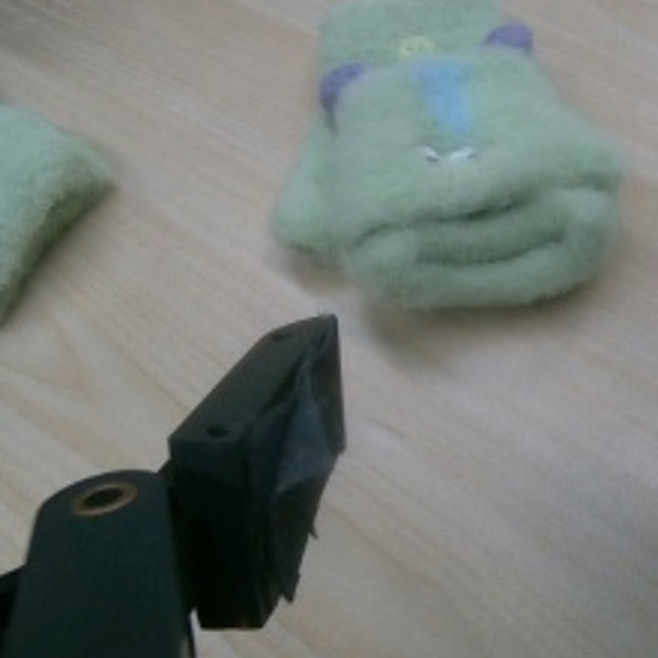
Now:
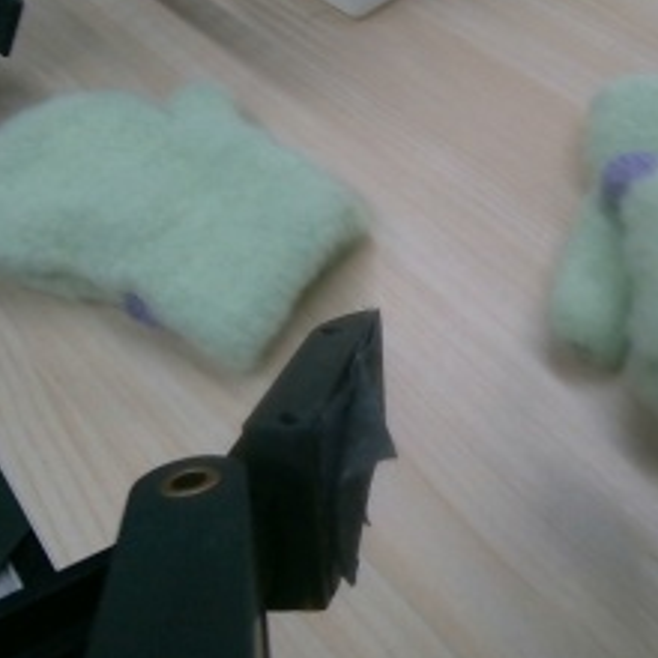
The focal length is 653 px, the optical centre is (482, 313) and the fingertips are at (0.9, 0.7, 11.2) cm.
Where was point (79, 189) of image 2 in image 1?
out of view
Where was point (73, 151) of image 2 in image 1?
out of view
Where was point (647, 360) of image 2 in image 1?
[342, 241]
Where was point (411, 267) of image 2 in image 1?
[157, 208]
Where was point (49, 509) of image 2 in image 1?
out of view
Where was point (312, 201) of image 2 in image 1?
[32, 151]
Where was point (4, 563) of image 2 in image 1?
out of view
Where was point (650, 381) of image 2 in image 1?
[351, 261]
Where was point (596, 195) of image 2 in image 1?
[321, 111]
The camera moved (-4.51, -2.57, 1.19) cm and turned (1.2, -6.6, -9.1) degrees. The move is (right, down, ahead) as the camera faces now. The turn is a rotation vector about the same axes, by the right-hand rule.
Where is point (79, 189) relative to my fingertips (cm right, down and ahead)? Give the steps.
Match in image 1: out of view, so can't triangulate
Depth ≈ 17.1 cm
Right of the camera ≈ -10.7 cm
Down from the camera ≈ -3.3 cm
Offset = (right, down, depth) − fingertips = (-10.7, -3.3, 17.1) − (0.9, 0.7, 11.2) = (-11.6, -4.0, 5.9) cm
Is that point where the fingertips would close? no
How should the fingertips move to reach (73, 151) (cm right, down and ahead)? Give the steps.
Match in image 1: out of view, so can't triangulate
Depth ≈ 18.0 cm
Right of the camera = (x − centre x) × depth ÷ focal length = (73 − 482) × 18.0 ÷ 653 = -11.3 cm
Down from the camera = (y − centre y) × depth ÷ focal length = (151 − 313) × 18.0 ÷ 653 = -4.5 cm
Offset = (right, down, depth) − fingertips = (-11.3, -4.5, 18.0) − (0.9, 0.7, 11.2) = (-12.2, -5.2, 6.8) cm
Is that point where the fingertips would close? no
